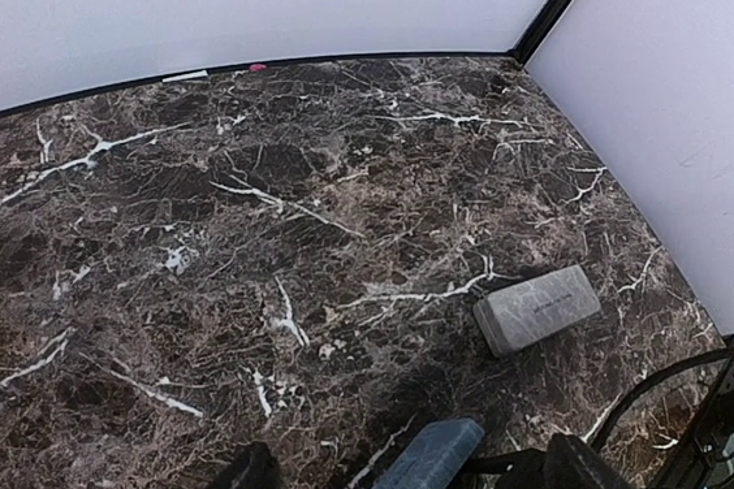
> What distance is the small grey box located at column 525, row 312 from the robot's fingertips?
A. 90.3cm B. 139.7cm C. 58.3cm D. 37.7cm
D
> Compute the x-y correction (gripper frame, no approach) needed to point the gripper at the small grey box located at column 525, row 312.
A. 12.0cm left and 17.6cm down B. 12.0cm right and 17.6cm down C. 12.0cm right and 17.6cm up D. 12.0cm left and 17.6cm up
B
